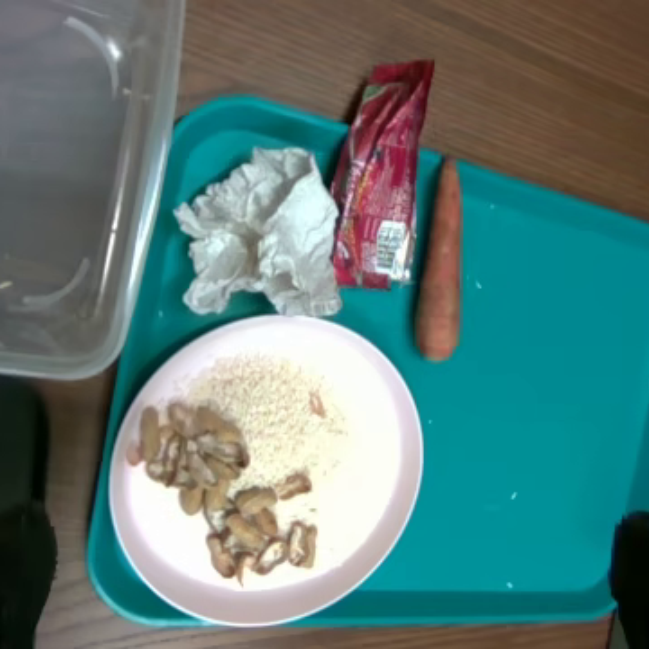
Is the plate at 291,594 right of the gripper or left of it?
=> From the hand's current position, the plate at 291,594 is to the left.
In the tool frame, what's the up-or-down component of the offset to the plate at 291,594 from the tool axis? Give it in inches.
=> In the wrist view, the vertical jog that puts the tool tip in line with the plate at 291,594 is 9.3 inches down.
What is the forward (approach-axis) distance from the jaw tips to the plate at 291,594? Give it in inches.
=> Along the gripper's pointing direction, the plate at 291,594 lies ahead of the fingertips by 7.2 inches.
